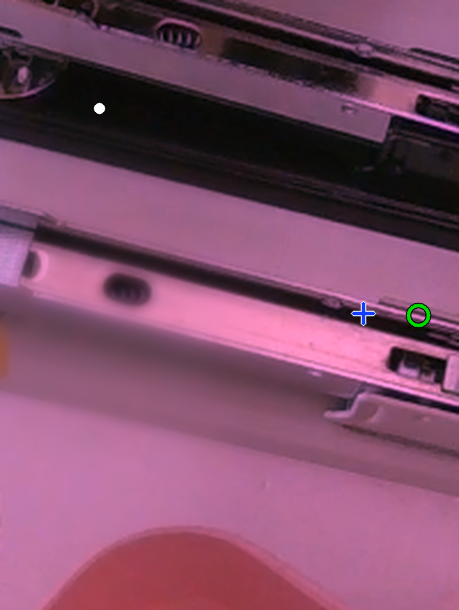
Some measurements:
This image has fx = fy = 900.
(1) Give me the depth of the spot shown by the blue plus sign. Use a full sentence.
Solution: The depth of the spot shown by the blue plus sign is 17.0 cm.
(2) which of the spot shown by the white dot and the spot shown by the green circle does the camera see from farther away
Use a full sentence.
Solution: Looking at the spot shown by the white dot and the spot shown by the green circle, the one further back is the spot shown by the white dot.
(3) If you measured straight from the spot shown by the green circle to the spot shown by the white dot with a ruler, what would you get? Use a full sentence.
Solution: In the real scene, the spot shown by the green circle and the spot shown by the white dot are separated by 8.4 cm, point to point.
